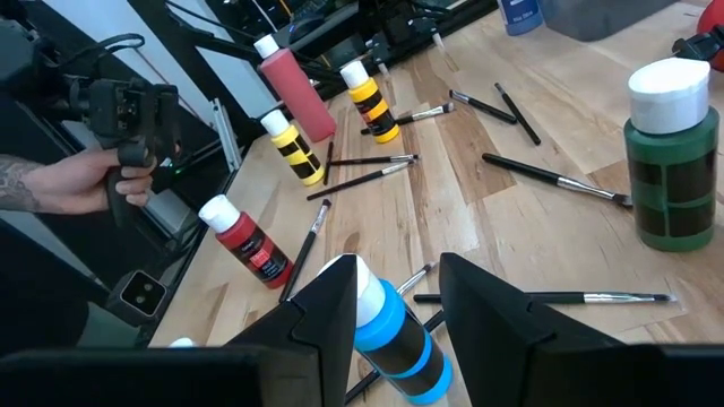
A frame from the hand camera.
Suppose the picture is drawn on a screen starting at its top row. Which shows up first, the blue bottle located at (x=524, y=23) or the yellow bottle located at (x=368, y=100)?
the blue bottle
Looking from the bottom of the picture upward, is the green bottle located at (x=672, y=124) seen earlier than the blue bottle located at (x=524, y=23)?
yes
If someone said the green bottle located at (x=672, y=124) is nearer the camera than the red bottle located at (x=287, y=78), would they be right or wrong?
right
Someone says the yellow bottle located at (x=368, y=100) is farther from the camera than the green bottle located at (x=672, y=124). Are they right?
yes
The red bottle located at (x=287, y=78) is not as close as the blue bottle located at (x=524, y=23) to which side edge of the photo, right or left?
right
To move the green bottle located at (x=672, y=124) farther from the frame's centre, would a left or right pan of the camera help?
left
